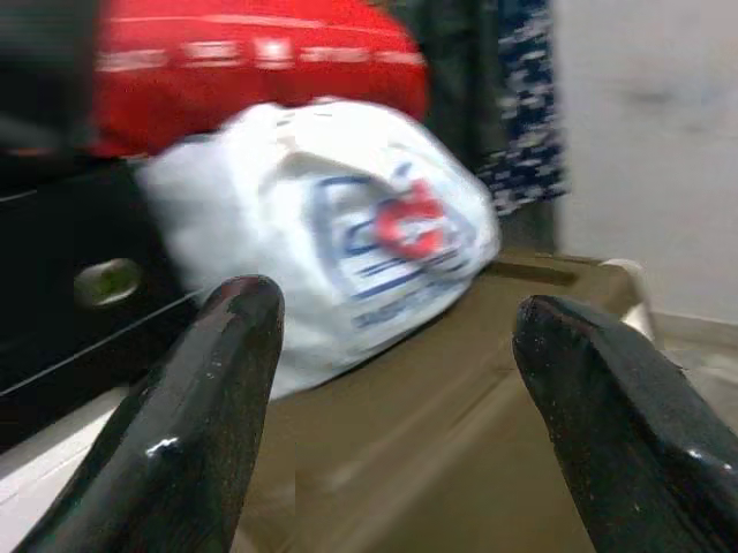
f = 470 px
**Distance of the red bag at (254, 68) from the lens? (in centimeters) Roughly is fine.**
42 cm

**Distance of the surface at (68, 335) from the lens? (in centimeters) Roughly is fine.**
29 cm

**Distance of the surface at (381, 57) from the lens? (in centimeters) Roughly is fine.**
51 cm

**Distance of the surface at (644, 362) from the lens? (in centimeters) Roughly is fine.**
7 cm

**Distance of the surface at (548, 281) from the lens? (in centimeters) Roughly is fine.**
44 cm

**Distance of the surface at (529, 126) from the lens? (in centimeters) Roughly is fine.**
103 cm

